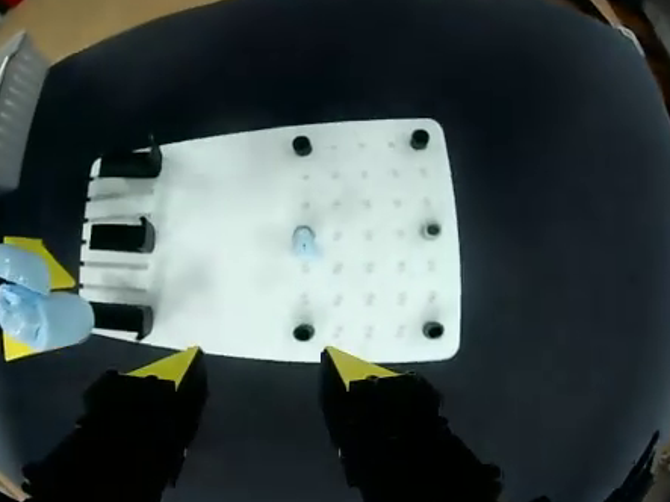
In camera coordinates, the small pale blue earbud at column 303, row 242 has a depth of 0.194 m.
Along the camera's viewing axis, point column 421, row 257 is 0.201 m out.
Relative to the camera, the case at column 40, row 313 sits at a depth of 0.082 m.
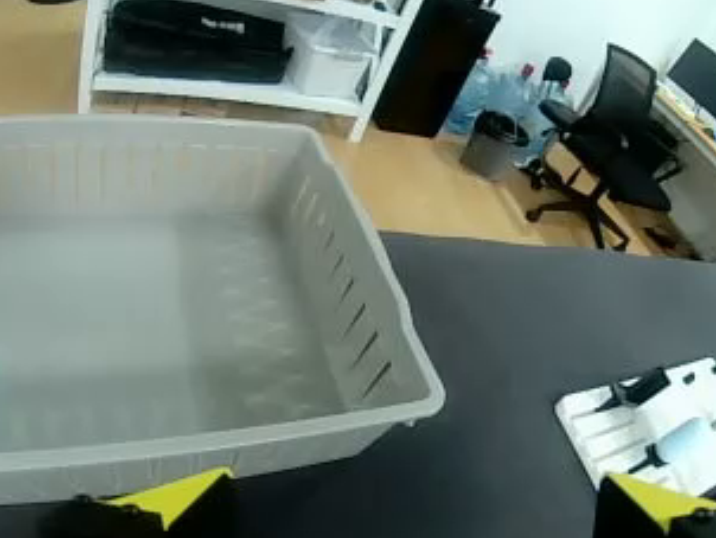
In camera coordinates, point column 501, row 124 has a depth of 2.142 m.
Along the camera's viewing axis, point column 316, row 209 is 0.349 m out.
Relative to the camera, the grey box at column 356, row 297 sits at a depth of 0.298 m.
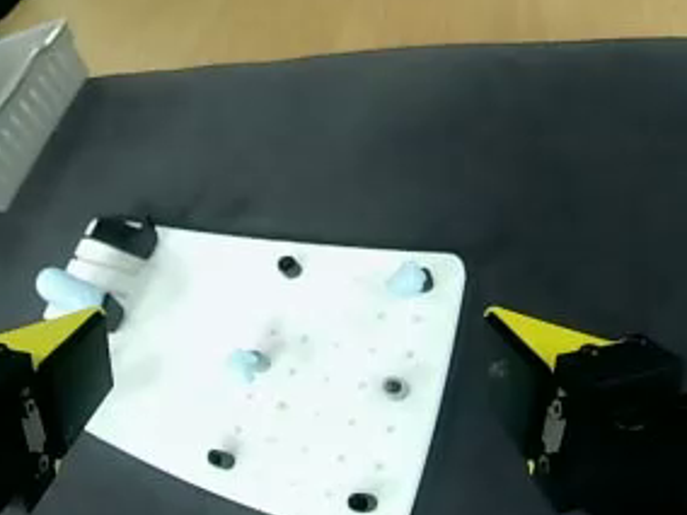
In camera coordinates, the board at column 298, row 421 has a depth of 0.266 m.
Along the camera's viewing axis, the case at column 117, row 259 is 0.366 m out.
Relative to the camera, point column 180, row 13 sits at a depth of 2.048 m.
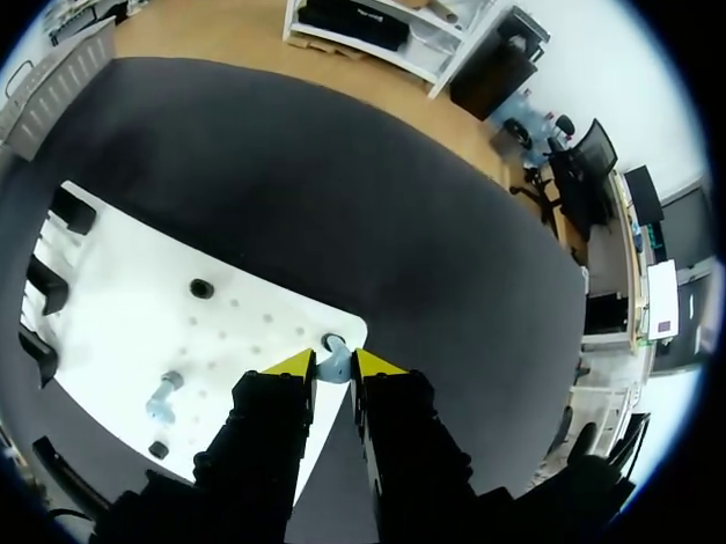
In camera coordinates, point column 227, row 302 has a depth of 0.126 m.
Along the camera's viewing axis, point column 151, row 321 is 0.106 m out.
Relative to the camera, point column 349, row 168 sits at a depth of 0.169 m.
